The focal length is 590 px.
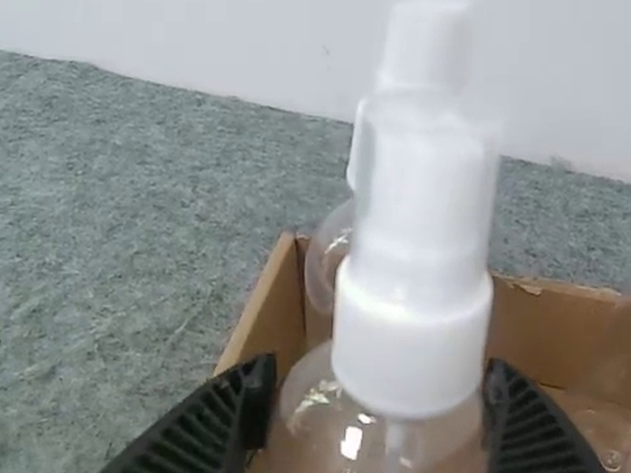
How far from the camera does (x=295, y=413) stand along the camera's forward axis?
0.115 m

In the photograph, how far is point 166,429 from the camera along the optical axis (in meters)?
0.100

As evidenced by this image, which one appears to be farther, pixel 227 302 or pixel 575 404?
pixel 227 302

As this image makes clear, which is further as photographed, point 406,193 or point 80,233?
point 80,233

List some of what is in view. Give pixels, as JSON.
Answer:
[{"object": "clear plastic bottle", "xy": [312, 454]}]

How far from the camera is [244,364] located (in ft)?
0.398

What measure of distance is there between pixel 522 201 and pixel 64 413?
25.2cm

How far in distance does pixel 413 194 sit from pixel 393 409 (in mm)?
40

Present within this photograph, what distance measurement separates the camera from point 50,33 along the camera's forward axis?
1.339 ft

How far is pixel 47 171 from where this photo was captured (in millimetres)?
329

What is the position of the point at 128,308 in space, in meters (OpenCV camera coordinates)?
(-0.082, 0.032, 0.263)

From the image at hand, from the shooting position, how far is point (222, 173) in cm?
33.6

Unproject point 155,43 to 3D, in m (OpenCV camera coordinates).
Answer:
(-0.102, -0.123, 0.386)

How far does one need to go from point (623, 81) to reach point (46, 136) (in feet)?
1.058

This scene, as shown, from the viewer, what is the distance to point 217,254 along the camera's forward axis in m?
0.289

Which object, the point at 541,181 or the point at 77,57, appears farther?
the point at 77,57

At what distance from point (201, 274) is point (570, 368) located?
0.166 metres

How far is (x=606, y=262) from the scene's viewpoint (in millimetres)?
297
